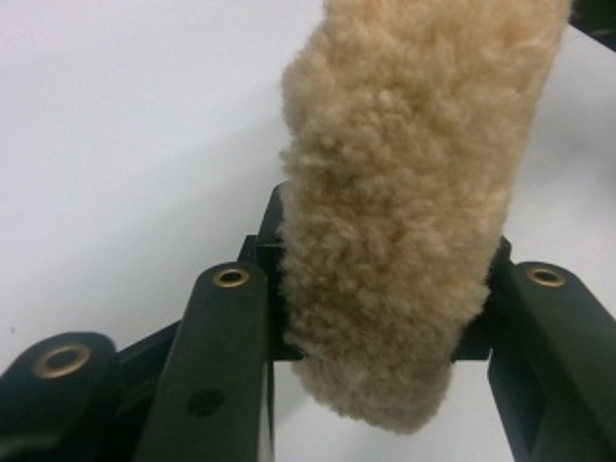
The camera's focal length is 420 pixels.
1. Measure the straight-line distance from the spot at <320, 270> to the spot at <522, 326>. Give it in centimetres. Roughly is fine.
About 4 centimetres apart.
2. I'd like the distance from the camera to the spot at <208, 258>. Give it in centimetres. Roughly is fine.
21 centimetres.
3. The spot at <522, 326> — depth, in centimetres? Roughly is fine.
The spot at <522, 326> sits about 7 centimetres away.
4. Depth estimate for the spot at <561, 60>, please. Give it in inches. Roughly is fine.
17 inches or so.
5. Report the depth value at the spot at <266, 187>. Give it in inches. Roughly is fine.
10 inches from the camera.
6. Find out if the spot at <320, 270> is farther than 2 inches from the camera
Yes
